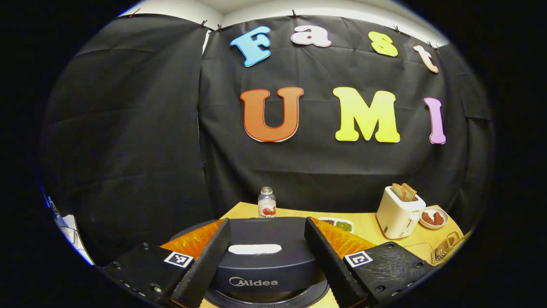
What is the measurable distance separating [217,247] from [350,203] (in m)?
0.757

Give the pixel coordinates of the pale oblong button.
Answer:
[254,248]

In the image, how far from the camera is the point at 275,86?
28.15 inches

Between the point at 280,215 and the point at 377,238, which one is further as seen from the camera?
the point at 280,215

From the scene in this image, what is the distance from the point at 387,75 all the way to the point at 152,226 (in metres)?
1.552

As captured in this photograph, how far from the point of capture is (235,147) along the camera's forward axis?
2.549ft

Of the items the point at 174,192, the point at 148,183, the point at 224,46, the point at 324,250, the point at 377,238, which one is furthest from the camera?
the point at 224,46

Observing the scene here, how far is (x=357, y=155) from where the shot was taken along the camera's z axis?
2.163 feet

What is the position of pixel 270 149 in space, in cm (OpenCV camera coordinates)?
(-1.4, -2.7, 74.6)

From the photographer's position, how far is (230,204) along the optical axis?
2.755 ft

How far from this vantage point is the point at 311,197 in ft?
2.376

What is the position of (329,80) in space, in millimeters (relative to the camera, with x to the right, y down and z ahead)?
(281, -423, 656)

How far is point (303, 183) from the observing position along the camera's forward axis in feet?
2.381

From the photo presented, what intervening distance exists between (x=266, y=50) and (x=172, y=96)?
0.591 metres

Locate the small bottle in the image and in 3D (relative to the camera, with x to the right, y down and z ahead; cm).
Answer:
(267, 206), at (-2.1, 19.8, 48.7)

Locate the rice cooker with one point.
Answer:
[264, 295]

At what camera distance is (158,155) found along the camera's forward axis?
58.8 cm

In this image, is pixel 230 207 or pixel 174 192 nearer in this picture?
pixel 174 192

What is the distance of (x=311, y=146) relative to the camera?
0.705 meters

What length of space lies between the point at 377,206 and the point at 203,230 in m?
0.844
